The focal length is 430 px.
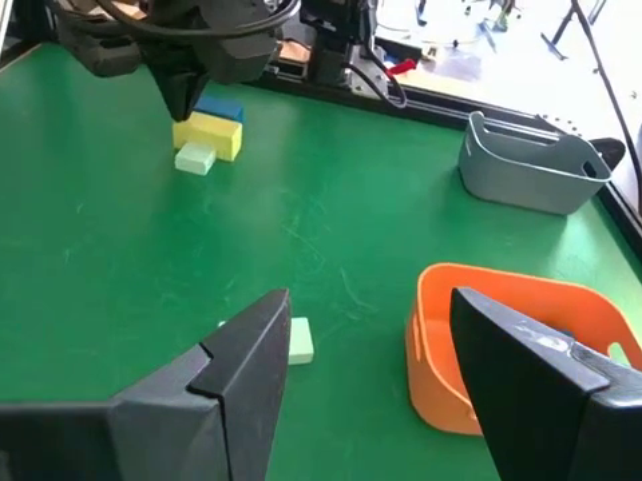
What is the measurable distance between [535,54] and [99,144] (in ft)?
13.41

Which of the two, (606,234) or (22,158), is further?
(606,234)

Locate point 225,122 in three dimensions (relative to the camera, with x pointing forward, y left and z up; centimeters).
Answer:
(43.8, 9.5, 11.8)

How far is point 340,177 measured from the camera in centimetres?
45.4

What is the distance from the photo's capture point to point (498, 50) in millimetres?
3530

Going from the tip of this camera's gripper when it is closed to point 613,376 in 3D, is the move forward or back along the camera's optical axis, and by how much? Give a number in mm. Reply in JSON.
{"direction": "back", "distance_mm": 46}

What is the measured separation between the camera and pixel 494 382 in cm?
8.5

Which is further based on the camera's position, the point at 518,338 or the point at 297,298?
the point at 297,298

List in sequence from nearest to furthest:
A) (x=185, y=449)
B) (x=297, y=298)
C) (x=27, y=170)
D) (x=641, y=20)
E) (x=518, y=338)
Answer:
(x=185, y=449) < (x=518, y=338) < (x=297, y=298) < (x=27, y=170) < (x=641, y=20)

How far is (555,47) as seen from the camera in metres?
3.67

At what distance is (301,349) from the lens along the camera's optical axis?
28.4 centimetres

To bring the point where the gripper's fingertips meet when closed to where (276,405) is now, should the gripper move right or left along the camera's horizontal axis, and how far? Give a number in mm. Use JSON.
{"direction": "left", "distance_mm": 24}

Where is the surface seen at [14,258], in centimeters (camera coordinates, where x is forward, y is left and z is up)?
(31.1, 21.4, -1.3)

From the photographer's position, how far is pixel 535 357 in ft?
0.23

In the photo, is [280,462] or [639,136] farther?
[639,136]

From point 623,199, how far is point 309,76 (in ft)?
1.36

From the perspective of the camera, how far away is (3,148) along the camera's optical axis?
15.48 inches

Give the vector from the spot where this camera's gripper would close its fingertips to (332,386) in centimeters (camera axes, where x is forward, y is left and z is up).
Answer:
(17.4, 0.8, -7.7)

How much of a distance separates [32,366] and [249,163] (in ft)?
0.84

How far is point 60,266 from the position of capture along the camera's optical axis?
31.3 centimetres

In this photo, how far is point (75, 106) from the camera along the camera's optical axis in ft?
1.51

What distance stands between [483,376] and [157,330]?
24.7 centimetres

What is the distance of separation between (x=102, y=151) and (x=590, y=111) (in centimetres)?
338.2

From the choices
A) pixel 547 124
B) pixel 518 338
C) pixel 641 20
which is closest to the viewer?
pixel 518 338

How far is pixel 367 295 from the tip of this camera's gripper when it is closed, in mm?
237

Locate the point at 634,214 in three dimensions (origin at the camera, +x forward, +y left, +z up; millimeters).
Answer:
(478, -359, 30)

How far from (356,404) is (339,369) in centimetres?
2.6
